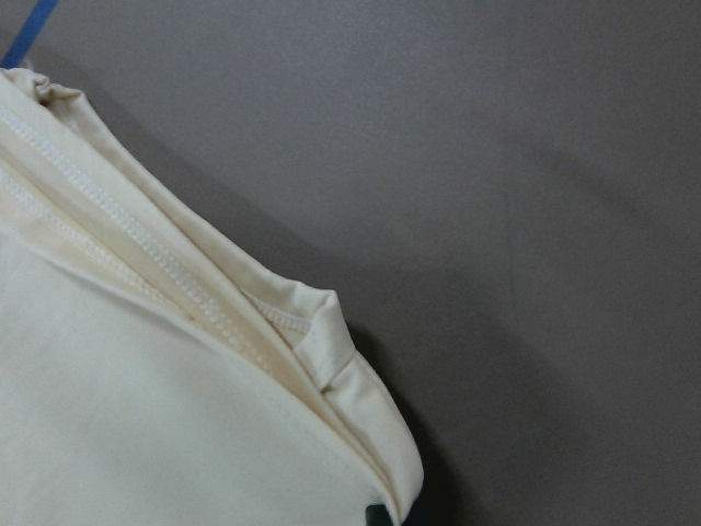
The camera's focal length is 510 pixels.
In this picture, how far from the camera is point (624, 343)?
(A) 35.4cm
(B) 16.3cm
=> (B) 16.3cm
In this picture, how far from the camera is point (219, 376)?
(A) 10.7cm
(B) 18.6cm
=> (B) 18.6cm
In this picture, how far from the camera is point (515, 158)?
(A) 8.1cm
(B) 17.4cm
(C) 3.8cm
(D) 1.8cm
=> (B) 17.4cm
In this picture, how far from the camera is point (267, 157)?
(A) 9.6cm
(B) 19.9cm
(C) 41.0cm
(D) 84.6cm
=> (B) 19.9cm
